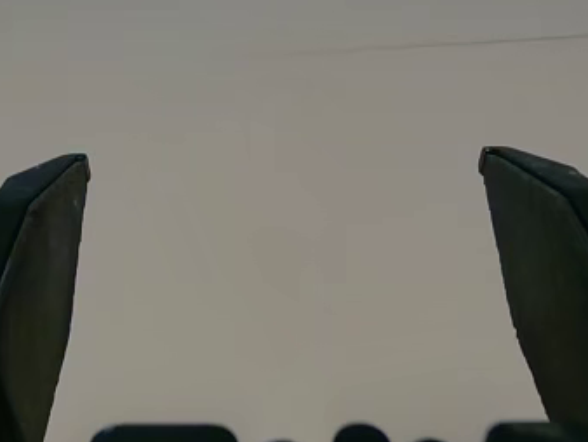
the depth at the surface at (25,430)? 8.8 cm.
Work out how far the surface at (56,260) is from the camera's viewpoint. 10.5 cm.
Report the depth difference of the surface at (554,150) with respect to the surface at (25,375). 24.2 cm.
